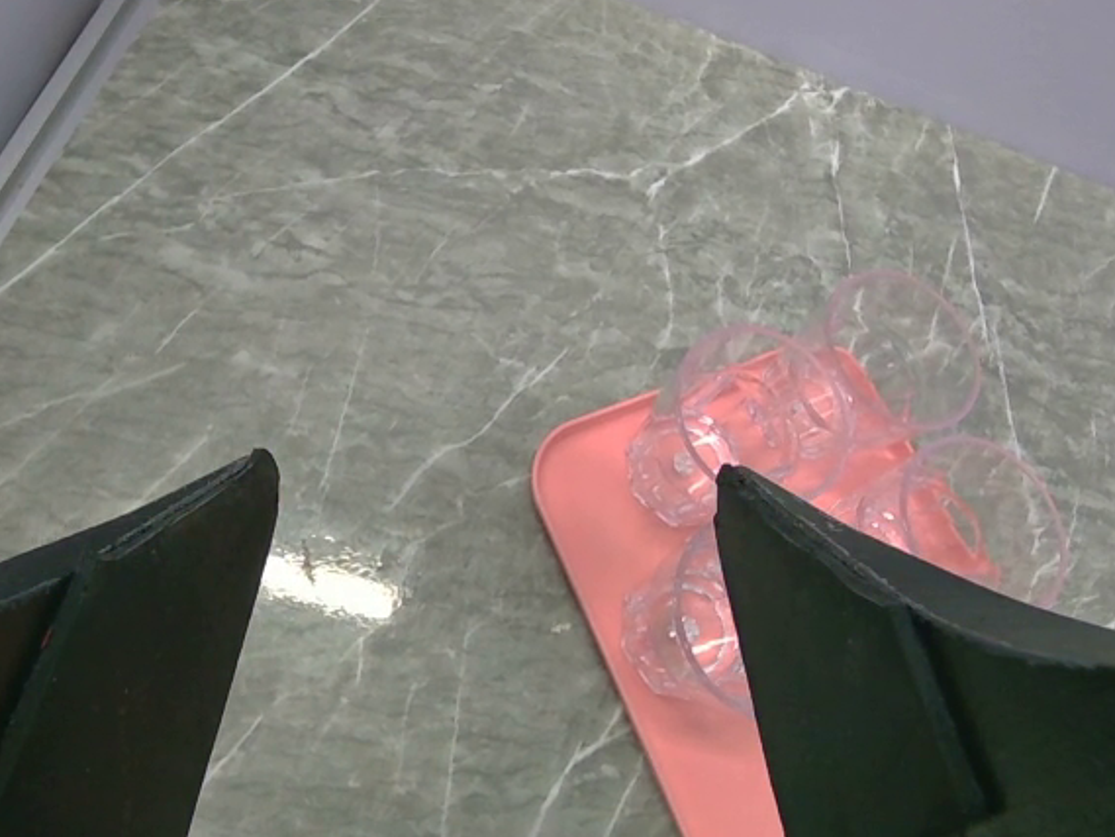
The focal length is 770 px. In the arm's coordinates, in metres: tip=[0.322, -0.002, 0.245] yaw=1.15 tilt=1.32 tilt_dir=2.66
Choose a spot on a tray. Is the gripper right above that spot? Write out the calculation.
Tray: pixel (684, 745)
Where the gripper would land: (393, 627)
Error right in the image ≈ 0.140 m
Error up in the image ≈ -0.049 m
Image right, in the arm's axes = (cos(yaw), sin(yaw)) = (cos(1.15), sin(1.15)) = (0.408, 0.913)
Image up, in the arm's axes = (-sin(yaw), cos(yaw)) = (-0.913, 0.408)
Move = error right × image right + error up × image up = 0.140 × (0.408, 0.913) + (-0.049) × (-0.913, 0.408) = (0.102, 0.108) m
Goal = tip + move = (0.322, -0.002) + (0.102, 0.108) = (0.424, 0.106) m
Length of the move = √(0.102² + 0.108²) = 0.149 m
Lined up (within 0.02 m)? 0.149 ≥ 0.02, so no
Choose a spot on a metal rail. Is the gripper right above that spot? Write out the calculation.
Metal rail: pixel (38, 128)
Where the gripper would land: (393, 627)
Error right in the image ≈ -0.219 m
Error up in the image ≈ 0.260 m
Image right, in the arm's axes = (cos(yaw), sin(yaw)) = (cos(1.15), sin(1.15)) = (0.408, 0.913)
Image up, in the arm's axes = (-sin(yaw), cos(yaw)) = (-0.913, 0.408)
Move = error right × image right + error up × image up = -0.219 × (0.408, 0.913) + 0.260 × (-0.913, 0.408) = (-0.327, -0.094) m
Goal = tip + move = (0.322, -0.002) + (-0.327, -0.094) = (-0.005, -0.096) m
Length of the move = √((-0.327)² + (-0.094)²) = 0.340 m
Lined up (within 0.02 m)? 0.340 ≥ 0.02, so no
